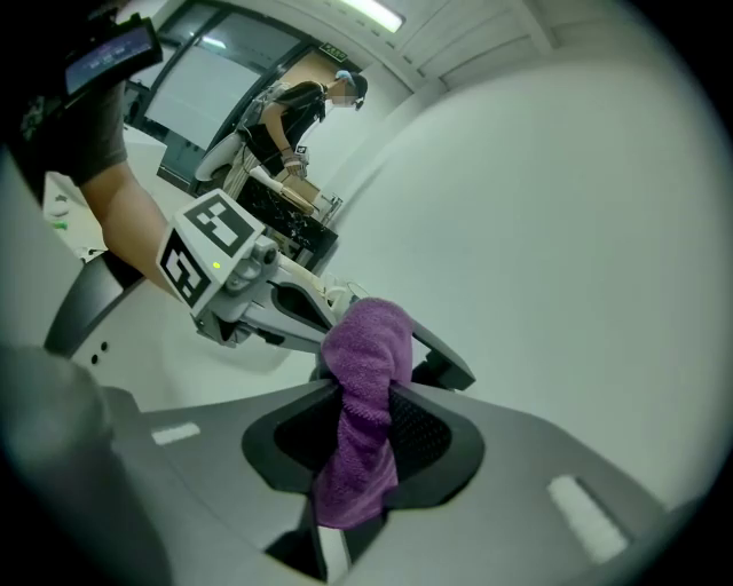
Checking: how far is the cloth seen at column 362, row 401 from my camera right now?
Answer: Roughly 8.7 cm.
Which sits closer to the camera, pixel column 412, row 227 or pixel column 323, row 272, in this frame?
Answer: Pixel column 412, row 227.
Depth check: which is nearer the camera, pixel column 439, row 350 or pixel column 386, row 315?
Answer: Pixel column 386, row 315.
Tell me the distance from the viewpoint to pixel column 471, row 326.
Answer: Roughly 22.0 cm.
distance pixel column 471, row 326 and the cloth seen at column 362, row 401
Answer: Roughly 19.9 cm.
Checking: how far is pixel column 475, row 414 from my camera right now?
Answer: Roughly 5.5 cm.
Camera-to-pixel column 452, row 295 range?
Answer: Roughly 26.5 cm.
